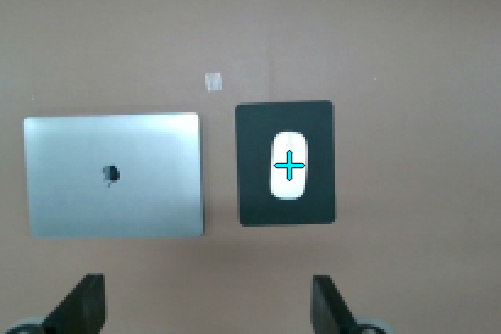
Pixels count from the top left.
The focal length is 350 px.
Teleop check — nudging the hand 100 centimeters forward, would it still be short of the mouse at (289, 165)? No.
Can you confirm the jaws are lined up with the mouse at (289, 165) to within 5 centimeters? No.
